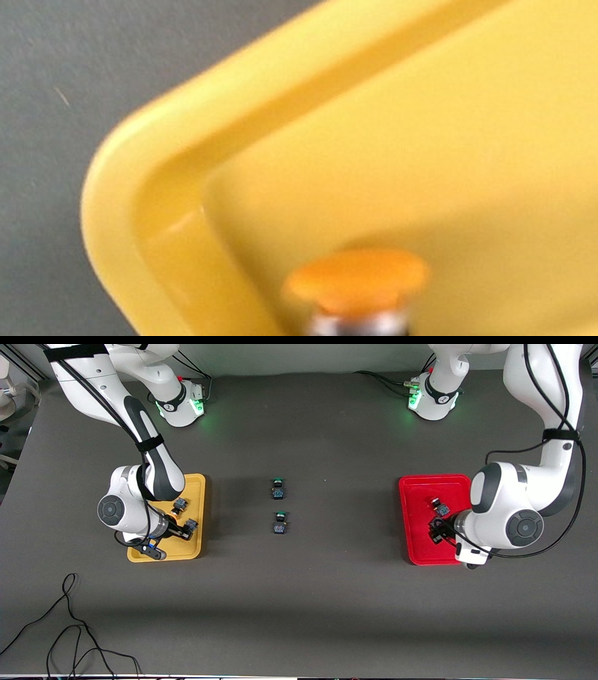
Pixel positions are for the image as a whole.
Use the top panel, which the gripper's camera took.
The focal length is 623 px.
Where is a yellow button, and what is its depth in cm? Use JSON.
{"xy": [356, 282], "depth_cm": 17.2}
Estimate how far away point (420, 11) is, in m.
0.151
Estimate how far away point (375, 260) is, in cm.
18.6
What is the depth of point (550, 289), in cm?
19.9
